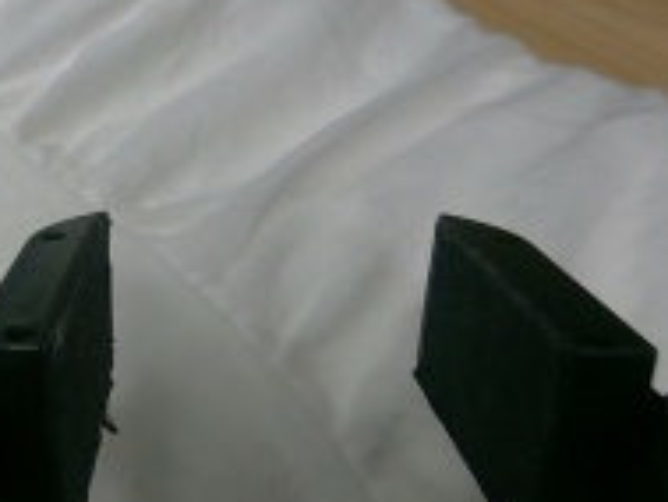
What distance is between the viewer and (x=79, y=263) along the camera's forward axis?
89mm

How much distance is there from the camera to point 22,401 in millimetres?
71

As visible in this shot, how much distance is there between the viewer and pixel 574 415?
80 millimetres

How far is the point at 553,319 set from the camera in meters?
0.082

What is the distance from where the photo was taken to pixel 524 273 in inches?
3.62

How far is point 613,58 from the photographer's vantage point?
29.3 cm
